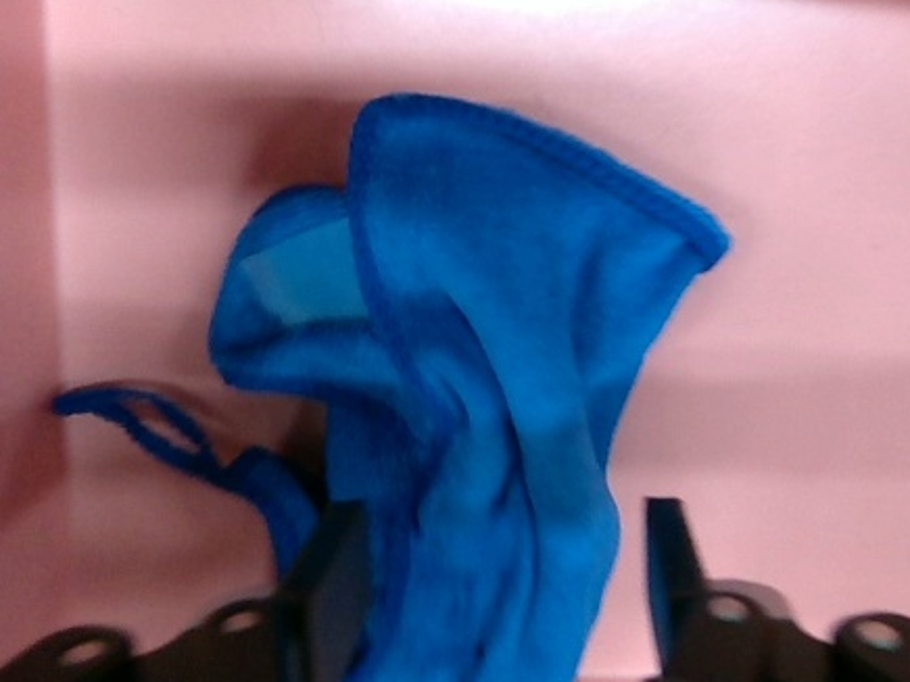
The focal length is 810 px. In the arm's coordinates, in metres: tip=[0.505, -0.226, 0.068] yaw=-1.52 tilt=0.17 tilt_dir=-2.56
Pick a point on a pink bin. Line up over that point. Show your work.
Pink bin: pixel (888, 263)
Going straight down, the gripper lands at: (500, 455)
Offset right in the image: about 0.111 m
Offset up in the image: about 0.034 m
Image right, in the arm's axes = (cos(yaw), sin(yaw)) = (cos(-1.52), sin(-1.52)) = (0.051, -0.999)
Image up, in the arm's axes = (-sin(yaw), cos(yaw)) = (0.999, 0.051)
Move = offset right * image right + offset up * image up = 0.111 * (0.051, -0.999) + 0.034 * (0.999, 0.051) = (0.040, -0.109) m
Target = tip + move = (0.505, -0.226) + (0.040, -0.109) = (0.545, -0.335) m
Length of the move = sqrt(0.040^2 + (-0.109)^2) = 0.116 m
Lined up to begin with (within 0.02 m)? 0.116 >= 0.02, so no
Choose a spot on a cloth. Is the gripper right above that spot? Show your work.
Cloth: pixel (481, 345)
Going straight down, the gripper lands at: (500, 455)
Offset right in the image: about -0.004 m
Offset up in the image: about 0.029 m
Image right, in the arm's axes = (cos(yaw), sin(yaw)) = (cos(-1.52), sin(-1.52)) = (0.051, -0.999)
Image up, in the arm's axes = (-sin(yaw), cos(yaw)) = (0.999, 0.051)
Move = offset right * image right + offset up * image up = -0.004 * (0.051, -0.999) + 0.029 * (0.999, 0.051) = (0.029, 0.005) m
Target = tip + move = (0.505, -0.226) + (0.029, 0.005) = (0.534, -0.221) m
Length of the move = sqrt(0.029^2 + 0.005^2) = 0.029 m
Lined up (within 0.02 m)? 0.029 >= 0.02, so no
